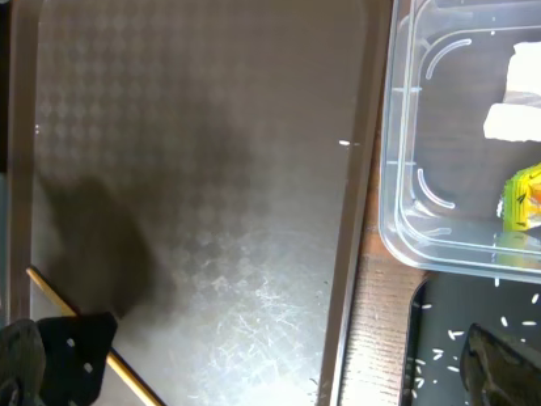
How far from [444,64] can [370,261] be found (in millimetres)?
130

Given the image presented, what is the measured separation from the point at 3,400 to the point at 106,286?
28.6 centimetres

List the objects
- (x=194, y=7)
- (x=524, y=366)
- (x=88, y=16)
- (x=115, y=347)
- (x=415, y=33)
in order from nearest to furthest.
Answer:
(x=524, y=366), (x=415, y=33), (x=194, y=7), (x=88, y=16), (x=115, y=347)

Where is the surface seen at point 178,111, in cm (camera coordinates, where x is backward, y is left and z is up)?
(-31.7, 7.0, 6.9)

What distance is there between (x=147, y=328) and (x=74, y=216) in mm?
114

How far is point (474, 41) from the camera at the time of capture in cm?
25.4

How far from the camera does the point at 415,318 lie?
282 millimetres

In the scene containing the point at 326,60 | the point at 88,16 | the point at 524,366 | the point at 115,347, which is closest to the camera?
the point at 524,366

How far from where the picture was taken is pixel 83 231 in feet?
1.163

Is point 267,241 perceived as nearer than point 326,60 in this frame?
No

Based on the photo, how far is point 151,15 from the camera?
0.316 m

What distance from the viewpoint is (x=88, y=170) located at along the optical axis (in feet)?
1.138

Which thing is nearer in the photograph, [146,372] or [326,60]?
[326,60]

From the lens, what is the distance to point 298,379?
31.0 cm

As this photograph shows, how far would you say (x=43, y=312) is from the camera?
0.375 meters

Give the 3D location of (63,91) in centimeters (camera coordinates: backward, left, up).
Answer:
(-34.5, 17.4, 9.4)

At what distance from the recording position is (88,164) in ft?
1.136

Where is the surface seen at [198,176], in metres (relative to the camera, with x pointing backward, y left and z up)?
(-0.318, 0.055, 0.020)

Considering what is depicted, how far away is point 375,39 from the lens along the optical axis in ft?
0.895

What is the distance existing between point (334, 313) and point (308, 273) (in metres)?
0.033

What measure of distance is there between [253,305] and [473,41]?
224mm

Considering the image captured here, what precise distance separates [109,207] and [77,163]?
0.156 ft

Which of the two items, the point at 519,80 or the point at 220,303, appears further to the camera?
the point at 220,303
